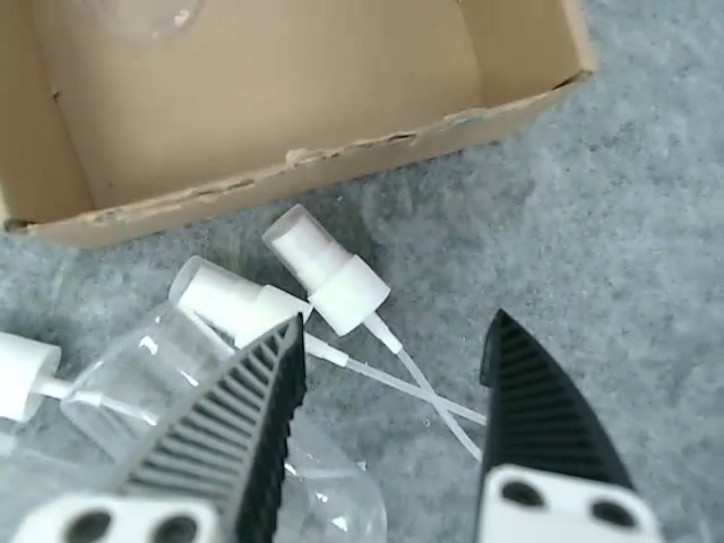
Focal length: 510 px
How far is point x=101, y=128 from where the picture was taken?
16 cm
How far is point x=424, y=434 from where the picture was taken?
17 cm
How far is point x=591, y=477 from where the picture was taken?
8 cm
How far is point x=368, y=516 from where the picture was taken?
17 cm
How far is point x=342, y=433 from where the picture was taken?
17 cm
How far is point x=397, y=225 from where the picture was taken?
17 cm
